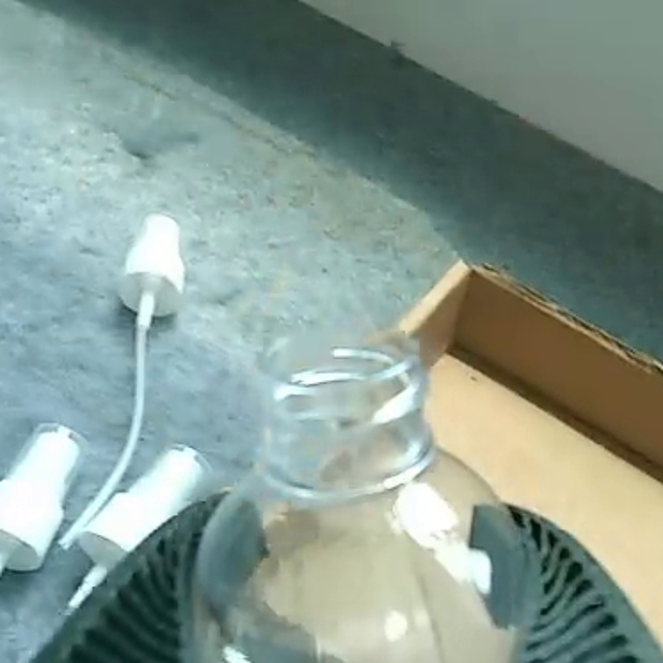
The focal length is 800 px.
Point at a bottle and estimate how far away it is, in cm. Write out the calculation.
Position in the image: (359, 589)
Opposite edges: (198, 558), (525, 562)
Apparent size = √((525 − 198)² + (562 − 558)²) = 327 px
Actual size ≈ 4.2 cm
Distance from the camera = focal length × actual size ÷ apparent size = 800 × 4.2 ÷ 327 = 10.3 cm
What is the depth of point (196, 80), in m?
0.411
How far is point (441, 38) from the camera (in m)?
0.456
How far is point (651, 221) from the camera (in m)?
0.422
